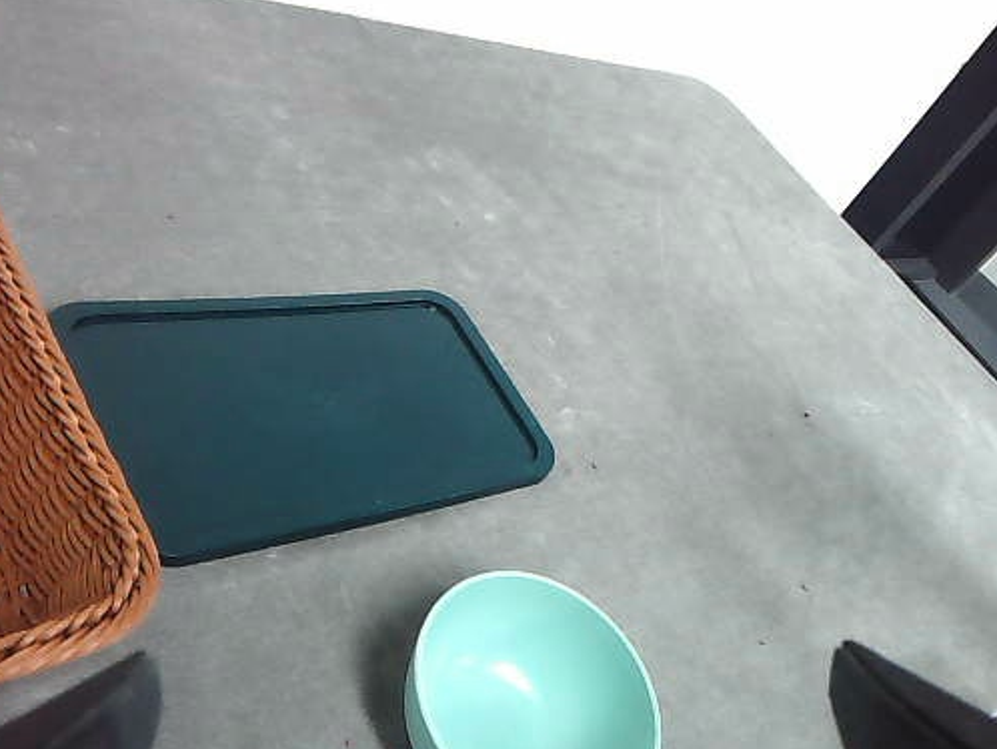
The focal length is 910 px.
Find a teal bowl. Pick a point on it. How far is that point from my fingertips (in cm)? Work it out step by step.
Where the fingertips would meet: at (506, 672), depth: about 12.3 cm
Teal bowl: at (535, 703), depth: about 44.5 cm
Forward = object depth - fingertip depth = 44.5 - 12.3 = 32.2 cm
Right of the fingertips: about 1.7 cm
Down from the fingertips: about 9.3 cm
Straight-line distance = sqrt(forward^2 + right^2 + down^2) = sqrt(32.2^2 + 1.7^2 + 9.3^2) = 33.6 cm
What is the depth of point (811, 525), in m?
0.666
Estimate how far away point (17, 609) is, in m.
0.368
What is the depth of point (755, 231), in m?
0.962
